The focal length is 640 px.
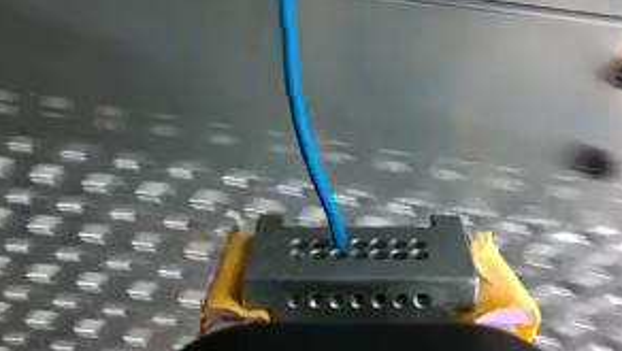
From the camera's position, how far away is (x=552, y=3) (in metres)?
0.20

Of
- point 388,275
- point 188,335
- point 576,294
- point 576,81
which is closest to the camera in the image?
point 388,275

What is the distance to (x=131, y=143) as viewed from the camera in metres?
0.23

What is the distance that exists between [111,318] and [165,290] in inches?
1.01

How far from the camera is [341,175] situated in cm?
22.3

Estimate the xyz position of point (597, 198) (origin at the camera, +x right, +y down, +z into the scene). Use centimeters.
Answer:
(9.6, 0.8, 21.0)

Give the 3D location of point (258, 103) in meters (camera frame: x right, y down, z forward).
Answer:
(-0.018, -0.025, 0.220)

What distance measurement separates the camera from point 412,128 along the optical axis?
0.702ft

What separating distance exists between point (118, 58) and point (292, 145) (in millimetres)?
67

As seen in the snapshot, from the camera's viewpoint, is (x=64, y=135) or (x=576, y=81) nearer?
(x=576, y=81)

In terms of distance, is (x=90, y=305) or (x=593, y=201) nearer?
(x=593, y=201)

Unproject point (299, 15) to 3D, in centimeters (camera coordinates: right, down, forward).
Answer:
(-0.4, -5.2, 20.9)

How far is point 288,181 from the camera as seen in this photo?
22.7cm

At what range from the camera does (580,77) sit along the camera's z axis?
0.20 meters

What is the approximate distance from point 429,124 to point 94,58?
0.12 metres

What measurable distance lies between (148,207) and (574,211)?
0.494ft

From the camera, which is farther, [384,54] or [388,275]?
[384,54]

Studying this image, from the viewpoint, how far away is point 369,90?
0.21 metres

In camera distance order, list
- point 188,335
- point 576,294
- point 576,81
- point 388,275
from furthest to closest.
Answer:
1. point 188,335
2. point 576,294
3. point 576,81
4. point 388,275

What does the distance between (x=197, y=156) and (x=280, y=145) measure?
30 mm

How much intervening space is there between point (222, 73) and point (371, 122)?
53 mm

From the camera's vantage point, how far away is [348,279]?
0.11m

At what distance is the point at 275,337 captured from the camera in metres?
0.08
